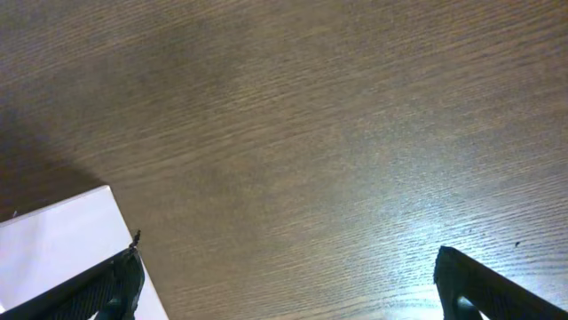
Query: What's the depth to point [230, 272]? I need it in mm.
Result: 241
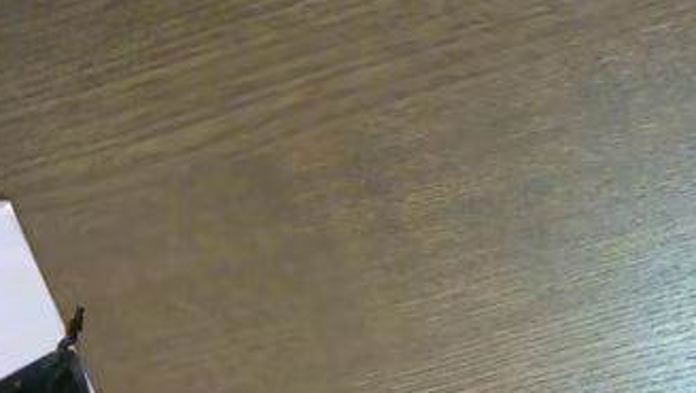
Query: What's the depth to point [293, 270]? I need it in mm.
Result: 240
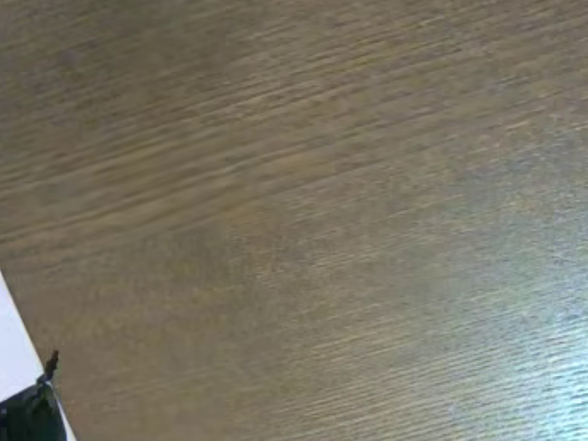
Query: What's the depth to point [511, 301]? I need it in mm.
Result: 221
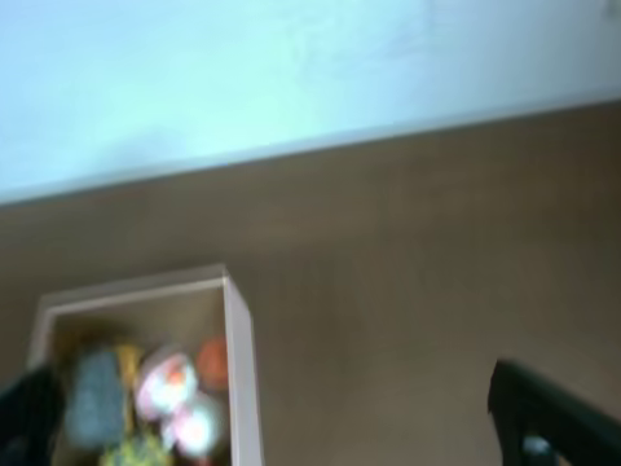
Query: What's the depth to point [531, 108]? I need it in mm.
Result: 596
